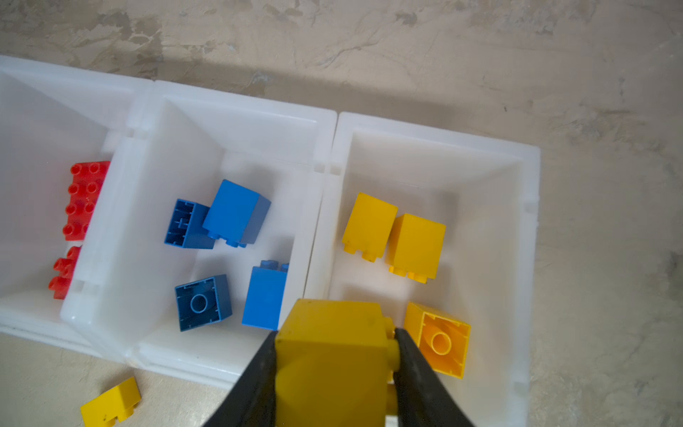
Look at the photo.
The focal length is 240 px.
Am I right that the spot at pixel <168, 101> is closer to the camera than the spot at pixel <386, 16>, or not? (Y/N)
Y.
